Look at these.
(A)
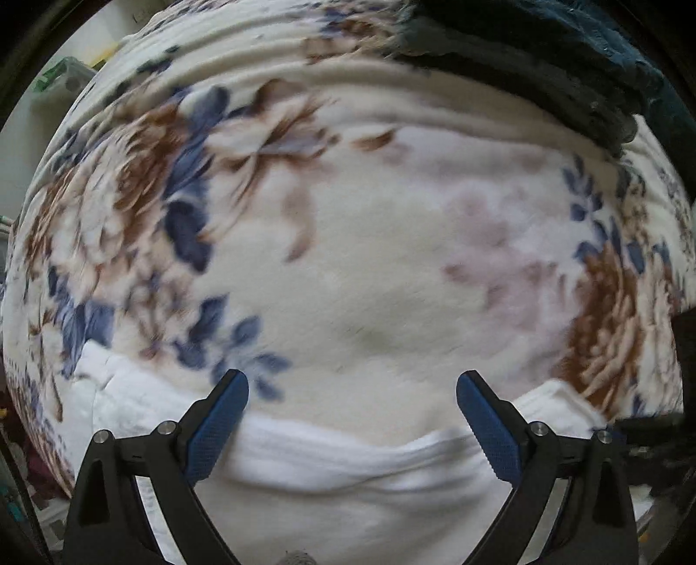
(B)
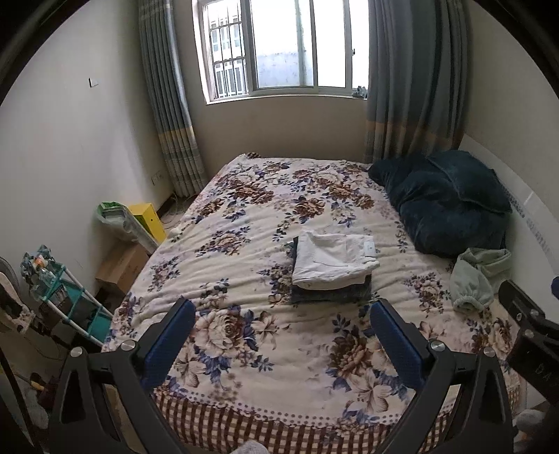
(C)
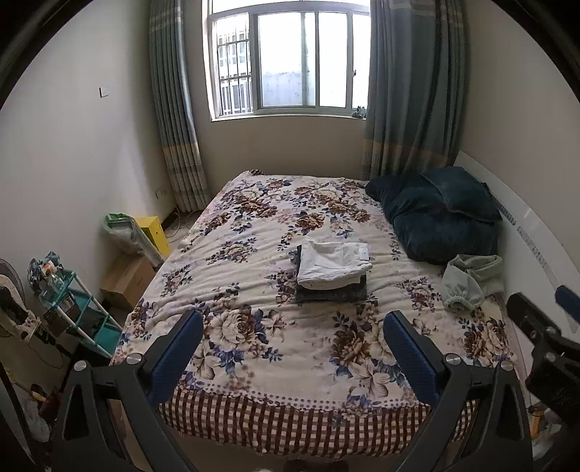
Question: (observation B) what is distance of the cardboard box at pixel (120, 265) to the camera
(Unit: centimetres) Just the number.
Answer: 125.5

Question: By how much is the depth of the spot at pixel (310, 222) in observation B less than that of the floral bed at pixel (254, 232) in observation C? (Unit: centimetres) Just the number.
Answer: 18.1

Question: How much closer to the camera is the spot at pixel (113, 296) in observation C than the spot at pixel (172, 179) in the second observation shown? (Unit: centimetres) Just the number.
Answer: 83.9

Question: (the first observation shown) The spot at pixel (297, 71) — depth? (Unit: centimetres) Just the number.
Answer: 13.9

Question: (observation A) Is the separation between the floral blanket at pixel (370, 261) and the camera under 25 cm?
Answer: yep

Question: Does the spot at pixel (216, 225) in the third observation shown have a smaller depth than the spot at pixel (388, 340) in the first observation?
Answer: nope

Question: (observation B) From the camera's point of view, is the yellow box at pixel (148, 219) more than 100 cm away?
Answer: yep

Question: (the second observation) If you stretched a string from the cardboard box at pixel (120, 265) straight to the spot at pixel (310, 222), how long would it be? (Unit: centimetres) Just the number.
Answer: 139.8

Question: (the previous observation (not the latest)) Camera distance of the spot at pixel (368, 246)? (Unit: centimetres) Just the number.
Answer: 70.8

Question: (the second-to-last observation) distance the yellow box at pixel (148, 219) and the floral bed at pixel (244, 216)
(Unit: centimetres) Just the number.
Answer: 100.9

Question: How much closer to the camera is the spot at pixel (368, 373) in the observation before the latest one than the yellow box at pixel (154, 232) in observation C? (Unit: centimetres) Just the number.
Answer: 110.1

